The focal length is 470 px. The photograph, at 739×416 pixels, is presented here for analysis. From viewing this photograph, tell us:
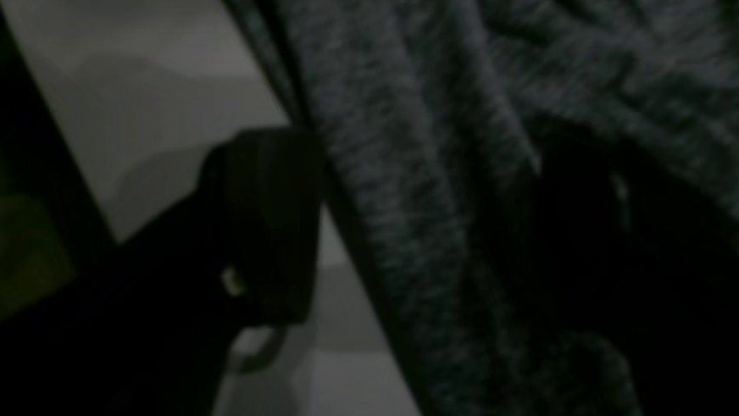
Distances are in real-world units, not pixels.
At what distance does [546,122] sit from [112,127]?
0.395 feet

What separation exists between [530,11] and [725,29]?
0.06 m

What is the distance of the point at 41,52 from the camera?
0.475 feet

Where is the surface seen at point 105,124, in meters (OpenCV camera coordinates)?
(-0.073, -0.024, 0.141)

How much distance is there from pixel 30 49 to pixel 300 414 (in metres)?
0.13

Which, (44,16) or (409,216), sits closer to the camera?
(409,216)

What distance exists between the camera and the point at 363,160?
0.11 meters

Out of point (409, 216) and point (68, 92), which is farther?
point (68, 92)

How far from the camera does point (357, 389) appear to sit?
0.402 ft

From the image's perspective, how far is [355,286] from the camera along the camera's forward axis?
126 millimetres

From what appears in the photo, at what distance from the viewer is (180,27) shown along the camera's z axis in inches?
5.53

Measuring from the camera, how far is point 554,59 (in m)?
0.12

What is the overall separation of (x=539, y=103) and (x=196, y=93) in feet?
0.31

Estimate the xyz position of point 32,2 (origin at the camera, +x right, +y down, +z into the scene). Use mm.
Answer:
(-97, -60, 146)

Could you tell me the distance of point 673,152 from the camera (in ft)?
0.34

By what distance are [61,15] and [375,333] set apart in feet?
0.42

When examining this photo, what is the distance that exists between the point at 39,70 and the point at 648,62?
0.17m

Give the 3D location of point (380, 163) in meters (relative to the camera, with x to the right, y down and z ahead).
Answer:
(0.003, -0.010, 0.108)

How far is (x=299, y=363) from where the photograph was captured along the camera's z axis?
125mm

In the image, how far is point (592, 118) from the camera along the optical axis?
11.3 centimetres
